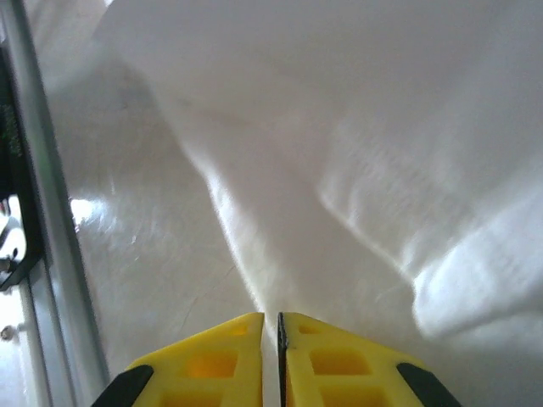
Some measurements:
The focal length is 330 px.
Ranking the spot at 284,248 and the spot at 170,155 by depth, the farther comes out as the spot at 170,155.
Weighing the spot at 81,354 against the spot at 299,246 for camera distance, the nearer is the spot at 299,246.
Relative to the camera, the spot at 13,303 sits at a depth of 234 mm.
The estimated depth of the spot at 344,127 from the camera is 97 mm.
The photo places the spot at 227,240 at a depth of 122 mm.
